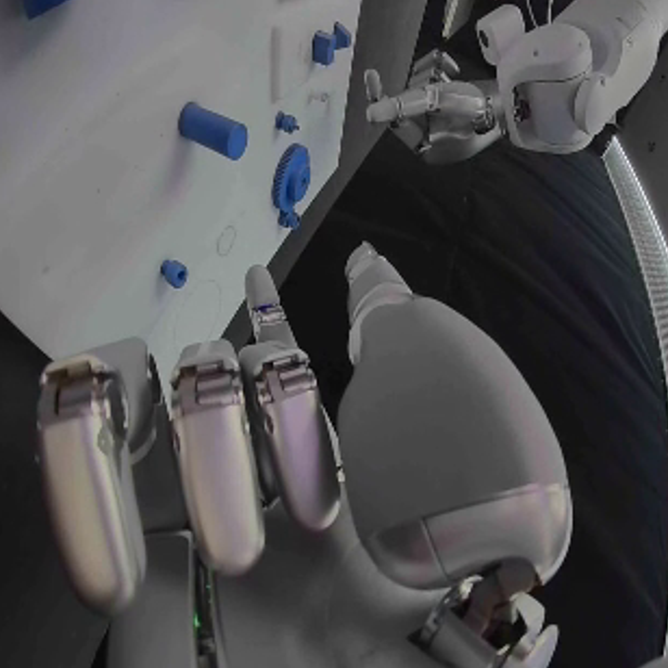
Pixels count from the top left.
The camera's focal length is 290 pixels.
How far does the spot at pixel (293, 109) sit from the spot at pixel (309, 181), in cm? about 7.1 cm
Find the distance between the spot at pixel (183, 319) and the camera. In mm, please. about 213 mm
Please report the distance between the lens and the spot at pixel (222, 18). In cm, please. about 12.1 cm
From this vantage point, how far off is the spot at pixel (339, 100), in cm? about 32.6 cm
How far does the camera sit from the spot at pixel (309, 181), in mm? about 304 mm
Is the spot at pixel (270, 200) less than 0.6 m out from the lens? yes
